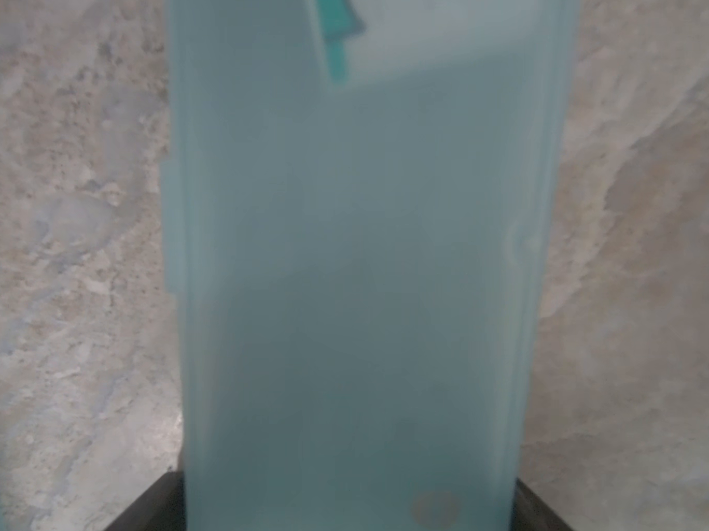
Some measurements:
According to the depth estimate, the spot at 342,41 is 8.0cm from the camera.
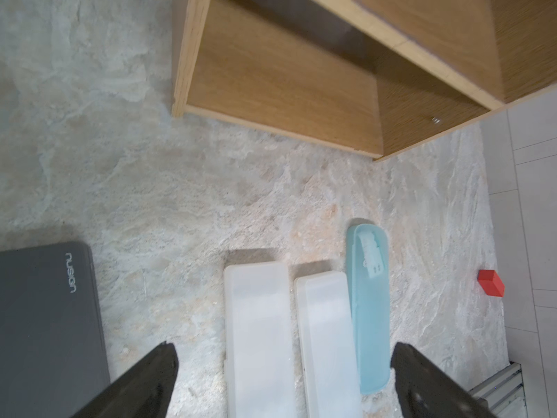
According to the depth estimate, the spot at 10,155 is 18.6cm from the camera.
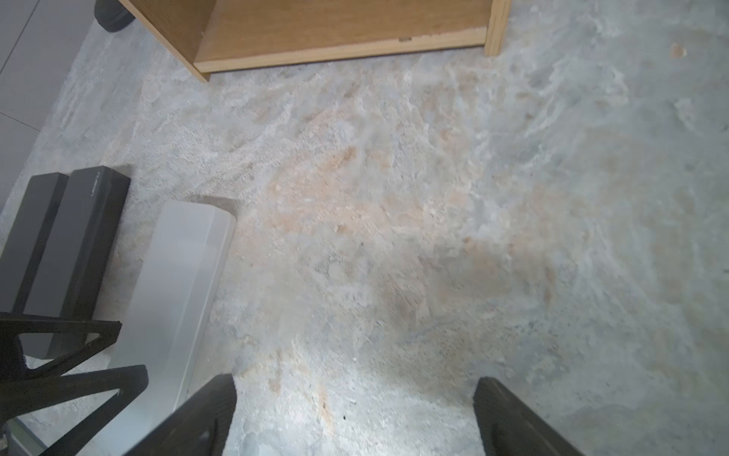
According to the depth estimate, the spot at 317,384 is 18.8cm from the camera.
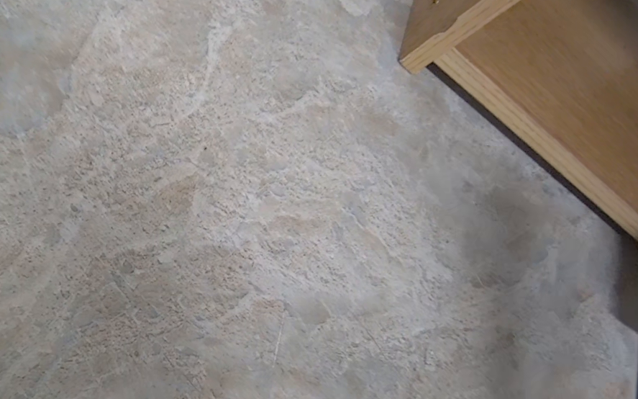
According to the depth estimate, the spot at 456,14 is 26.8cm from the camera.
